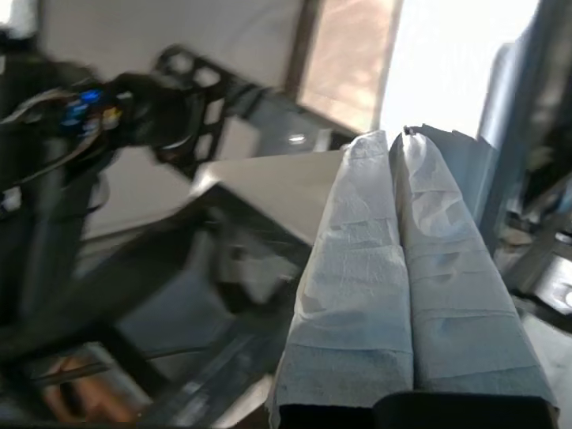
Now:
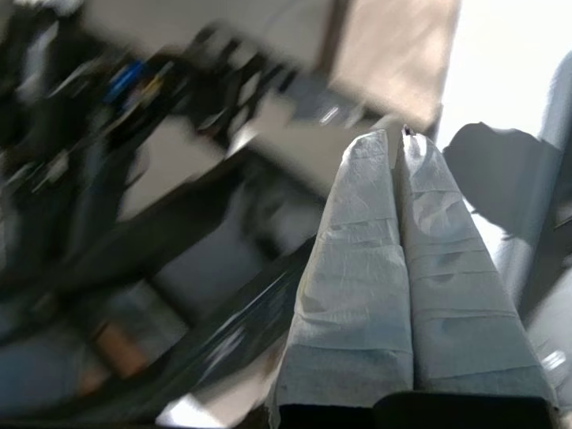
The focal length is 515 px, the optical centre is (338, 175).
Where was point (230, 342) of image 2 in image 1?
[194, 408]
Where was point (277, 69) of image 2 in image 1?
[246, 87]
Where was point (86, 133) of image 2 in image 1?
[41, 166]
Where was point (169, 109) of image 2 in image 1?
[131, 135]
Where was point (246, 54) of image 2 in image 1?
[212, 72]
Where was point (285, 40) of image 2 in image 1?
[251, 57]
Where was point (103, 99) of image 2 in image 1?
[58, 130]
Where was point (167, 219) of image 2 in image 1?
[126, 270]
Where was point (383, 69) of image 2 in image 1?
[350, 84]
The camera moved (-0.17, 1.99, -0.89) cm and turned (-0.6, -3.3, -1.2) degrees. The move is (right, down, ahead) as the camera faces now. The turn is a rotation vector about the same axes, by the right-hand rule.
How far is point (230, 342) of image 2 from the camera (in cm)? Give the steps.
Same point in image 1: (194, 408)
Lens distortion: small
Without the rotation = (194, 408) rotated by (0.6, 3.3, 1.2) degrees = (221, 396)
Disparity in y = 396 − 342 = 54 px
Pixels from centre = 396 − 175 = 221 px
Depth = (focal length × move down − pixels from centre × move ahead) ÷ disparity = (515 × 1.99 − 221 × (-0.89)) ÷ 54 = (1024.85 − (-196.69)) ÷ 54 = 1221.54 ÷ 54 = 22.6 cm
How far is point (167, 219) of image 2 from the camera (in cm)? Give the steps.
Same point in image 1: (126, 270)
Lens distortion: small
Without the rotation = (126, 270) rotated by (0.6, 3.3, 1.2) degrees = (158, 258)
Disparity in y = 258 − 219 = 39 px
Pixels from centre = 258 − 175 = 83 px
Depth = (focal length × move down − pixels from centre × move ahead) ÷ disparity = (515 × 1.99 − 83 × (-0.89)) ÷ 39 = (1024.85 − (-73.87)) ÷ 39 = 1098.72 ÷ 39 = 28.2 cm
